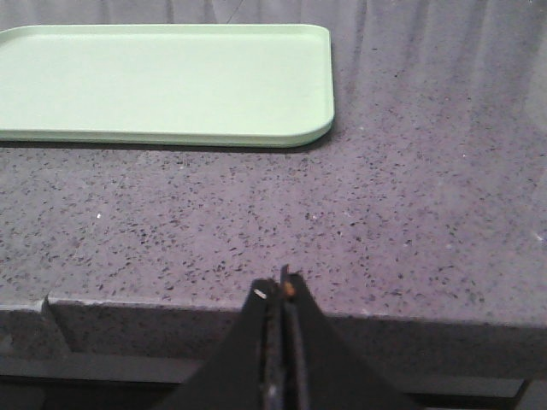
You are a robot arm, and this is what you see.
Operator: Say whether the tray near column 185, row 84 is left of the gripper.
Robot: yes
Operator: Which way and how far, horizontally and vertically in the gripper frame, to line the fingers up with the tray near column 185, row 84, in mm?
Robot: left: 80 mm, up: 32 mm
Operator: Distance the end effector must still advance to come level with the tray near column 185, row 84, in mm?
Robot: 281 mm
